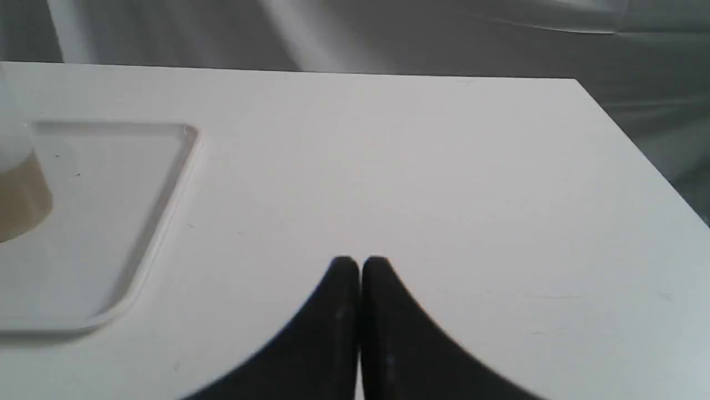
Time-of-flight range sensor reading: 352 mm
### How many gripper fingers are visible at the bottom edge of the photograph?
Two gripper fingers.

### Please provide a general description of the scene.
The photograph shows a white tabletop with a shallow, pale tray on its left side. A partly visible object with a translucent upper part and a tan lower part appears at the left edge, over the tray. Two dark gripper fingers extend into view from the bottom, and a grey sheet-like backdrop is visible behind the table.

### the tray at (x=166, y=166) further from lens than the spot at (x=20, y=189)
yes

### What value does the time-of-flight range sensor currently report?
352 mm

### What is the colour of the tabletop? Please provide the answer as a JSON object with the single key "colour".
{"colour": "white"}

